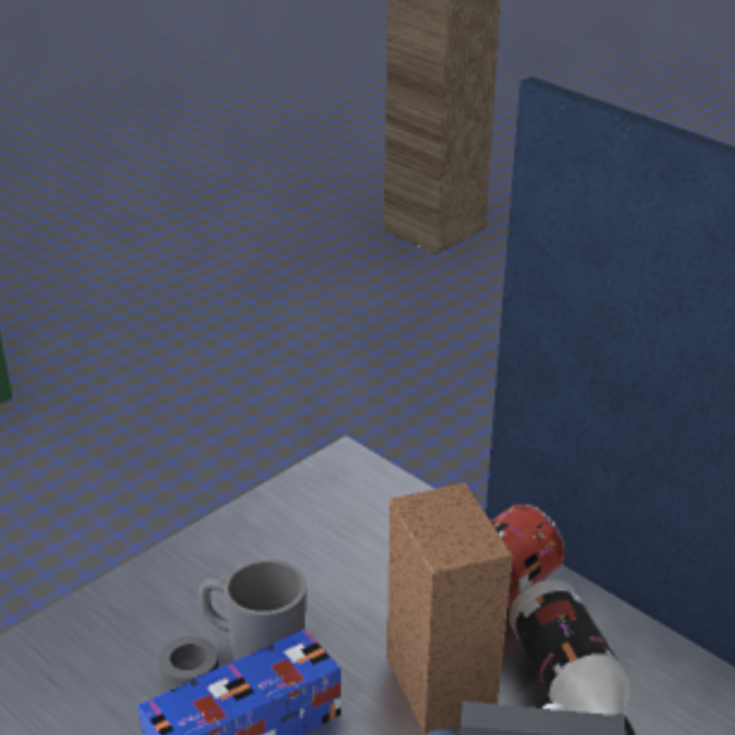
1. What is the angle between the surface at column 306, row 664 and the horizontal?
around 0 degrees
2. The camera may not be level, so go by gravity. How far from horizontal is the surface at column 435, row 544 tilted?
around 1 degree
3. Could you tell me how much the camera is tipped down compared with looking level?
around 33 degrees
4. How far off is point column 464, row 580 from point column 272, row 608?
around 24 centimetres
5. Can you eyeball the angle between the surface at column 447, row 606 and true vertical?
around 0 degrees
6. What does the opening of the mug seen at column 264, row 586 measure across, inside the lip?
around 6 centimetres
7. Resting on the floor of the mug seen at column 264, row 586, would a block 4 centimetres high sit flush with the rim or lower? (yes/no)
yes
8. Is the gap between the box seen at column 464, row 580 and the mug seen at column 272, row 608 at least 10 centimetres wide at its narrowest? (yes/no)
no
